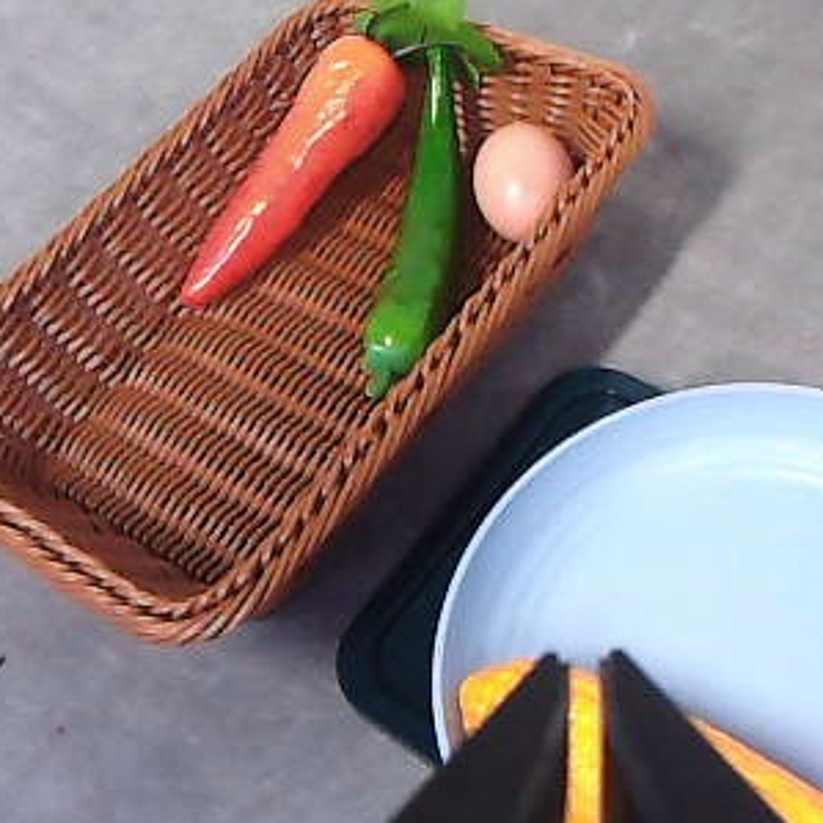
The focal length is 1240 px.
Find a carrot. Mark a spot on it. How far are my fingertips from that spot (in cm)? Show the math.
Where the fingertips would meet: pixel (587, 687), depth ~ 12.3 cm
Carrot: pixel (295, 163), depth ~ 53.8 cm
Forward = object depth - fingertip depth = 53.8 - 12.3 = 41.5 cm
Right of the fingertips ~ -12.3 cm
Down from the fingertips ~ -12.8 cm
Total distance = sqrt(forward**2 + right**2 + down**2) = sqrt(41.5**2 + (-12.3)**2 + (-12.8)**2) = 45.1 cm
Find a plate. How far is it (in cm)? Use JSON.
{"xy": [777, 560], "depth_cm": 43.1}
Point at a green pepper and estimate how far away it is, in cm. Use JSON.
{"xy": [419, 232], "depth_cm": 51.3}
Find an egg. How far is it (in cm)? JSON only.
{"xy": [518, 177], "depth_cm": 50.7}
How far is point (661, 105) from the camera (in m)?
0.595
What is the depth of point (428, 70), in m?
0.554
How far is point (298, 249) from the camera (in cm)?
56.1
